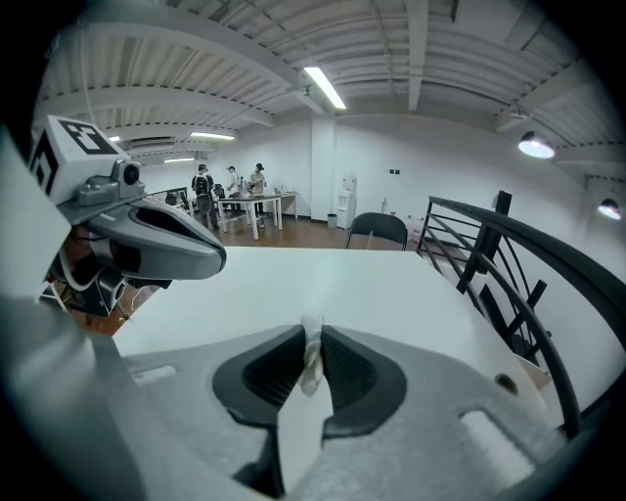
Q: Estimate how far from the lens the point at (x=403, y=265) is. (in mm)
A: 433
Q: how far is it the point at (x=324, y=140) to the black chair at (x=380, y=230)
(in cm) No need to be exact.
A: 307
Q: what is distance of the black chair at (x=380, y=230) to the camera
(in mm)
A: 1107
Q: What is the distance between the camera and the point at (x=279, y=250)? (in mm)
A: 506
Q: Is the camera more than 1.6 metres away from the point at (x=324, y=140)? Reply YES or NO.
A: YES
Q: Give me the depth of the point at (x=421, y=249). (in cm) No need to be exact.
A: 197
